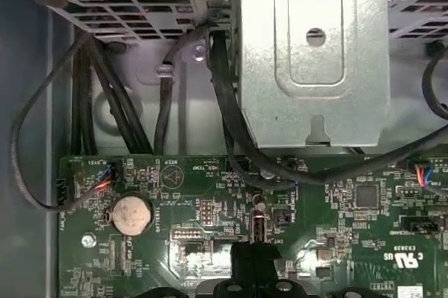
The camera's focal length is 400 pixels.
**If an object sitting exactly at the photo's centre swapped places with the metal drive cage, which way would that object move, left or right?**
right

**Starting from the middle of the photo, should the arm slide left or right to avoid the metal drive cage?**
left

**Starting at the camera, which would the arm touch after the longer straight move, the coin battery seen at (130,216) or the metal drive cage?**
the coin battery

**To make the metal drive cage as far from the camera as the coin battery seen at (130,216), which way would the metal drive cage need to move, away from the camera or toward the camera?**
away from the camera

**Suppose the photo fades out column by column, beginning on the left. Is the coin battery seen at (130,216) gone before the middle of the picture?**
yes

